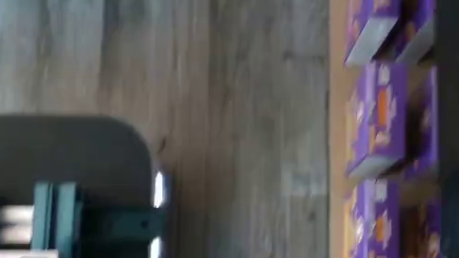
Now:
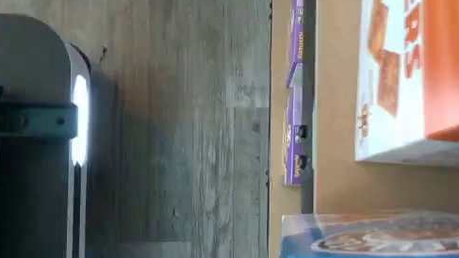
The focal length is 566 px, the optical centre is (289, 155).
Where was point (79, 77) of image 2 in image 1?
[158, 177]
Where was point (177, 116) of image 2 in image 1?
[234, 205]
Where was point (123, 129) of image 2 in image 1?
[180, 219]
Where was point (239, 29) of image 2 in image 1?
[295, 119]
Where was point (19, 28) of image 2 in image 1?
[102, 130]
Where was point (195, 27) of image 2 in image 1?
[252, 117]
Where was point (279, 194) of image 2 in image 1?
out of view
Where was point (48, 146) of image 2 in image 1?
[127, 248]
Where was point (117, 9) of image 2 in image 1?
[176, 101]
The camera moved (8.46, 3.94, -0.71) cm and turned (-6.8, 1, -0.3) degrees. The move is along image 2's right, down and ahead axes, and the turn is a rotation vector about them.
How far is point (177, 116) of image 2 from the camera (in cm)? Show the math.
In image 1: (234, 205)
Lens distortion: small
Without the rotation = (234, 205) rotated by (6.8, -1, 0.3) degrees = (224, 137)
Parallax in x = 224 - 177 = 47 px
Pixels from centre = 224 - 289 = -65 px
Depth = (focal length * move right - pixels from centre * move ahead) / parallax = (566 * 8.46 - (-65) * (-0.71)) / 47 = (4788.36 - 46.15) / 47 = 4742.21 / 47 = 100.9 cm
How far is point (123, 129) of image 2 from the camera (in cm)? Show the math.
In image 1: (180, 219)
Lens distortion: small
Without the rotation = (180, 219) rotated by (6.8, -1, 0.3) degrees = (170, 151)
Parallax in x = 170 - 123 = 47 px
Pixels from centre = 170 - 289 = -119 px
Depth = (focal length * move right - pixels from centre * move ahead) / parallax = (566 * 8.46 - (-119) * (-0.71)) / 47 = (4788.36 - 84.49) / 47 = 4703.87 / 47 = 100.1 cm
